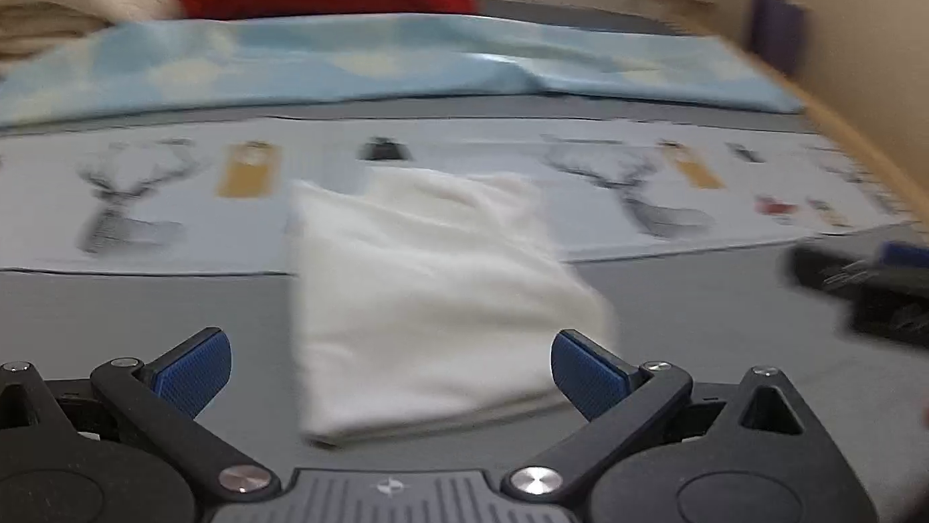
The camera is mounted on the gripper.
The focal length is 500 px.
Determine whether the white garment at (427,294) is narrower than 30 cm.
Answer:
Yes.
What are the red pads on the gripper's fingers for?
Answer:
The pads on the gripper's fingers are blue, not red, and they look meant for gripping.
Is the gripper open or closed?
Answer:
The gripper is open, with its two jaws apart.
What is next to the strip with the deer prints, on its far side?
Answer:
A light blue patterned cloth
